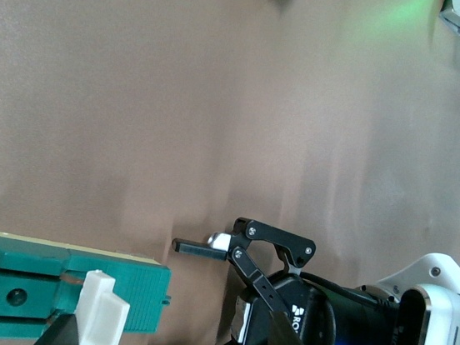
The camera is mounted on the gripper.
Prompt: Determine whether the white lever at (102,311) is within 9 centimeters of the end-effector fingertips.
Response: yes

